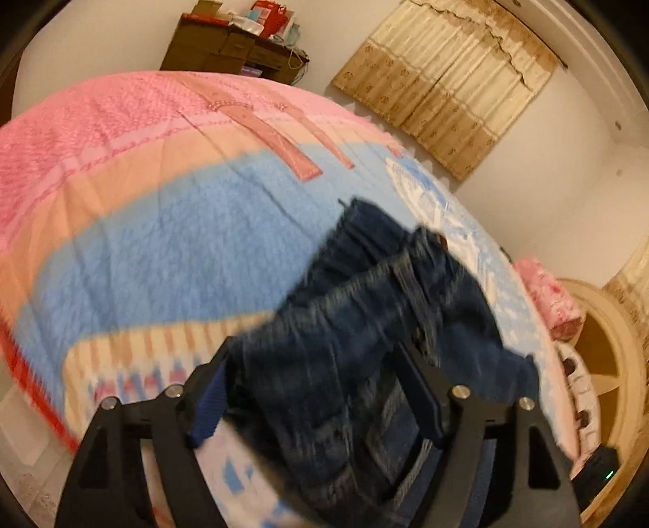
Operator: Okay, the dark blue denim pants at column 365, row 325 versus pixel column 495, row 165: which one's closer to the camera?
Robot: dark blue denim pants at column 365, row 325
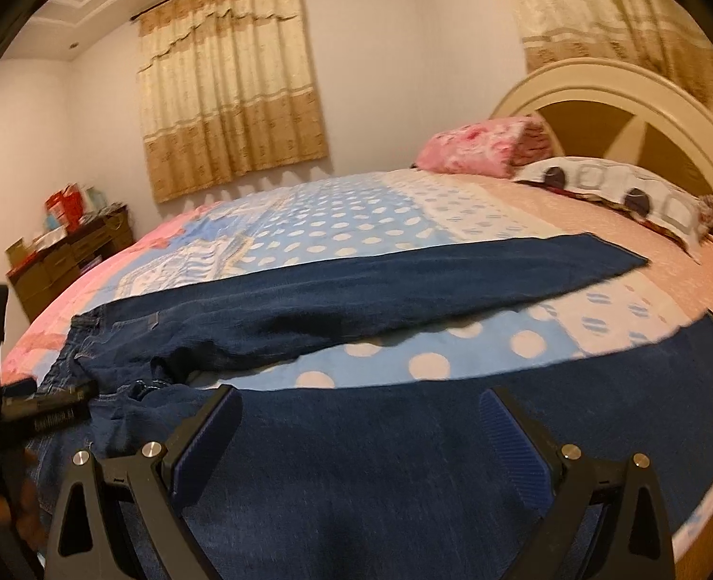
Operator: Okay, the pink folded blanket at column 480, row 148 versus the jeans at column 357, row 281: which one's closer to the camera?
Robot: jeans
